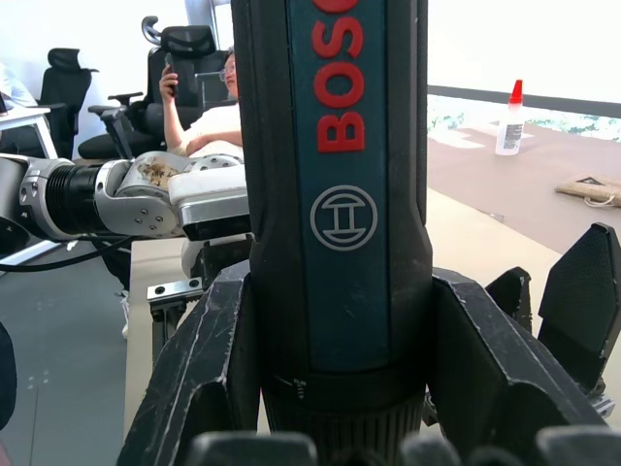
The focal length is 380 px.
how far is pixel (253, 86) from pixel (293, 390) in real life 5.8 centimetres
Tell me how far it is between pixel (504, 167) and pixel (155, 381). 62.4 centimetres
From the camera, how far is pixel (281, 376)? 7.7 centimetres
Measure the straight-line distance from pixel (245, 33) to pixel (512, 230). 40.7 centimetres
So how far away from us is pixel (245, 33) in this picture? 6.4 centimetres
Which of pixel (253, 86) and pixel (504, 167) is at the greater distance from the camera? pixel (504, 167)
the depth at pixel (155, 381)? 5.9 centimetres
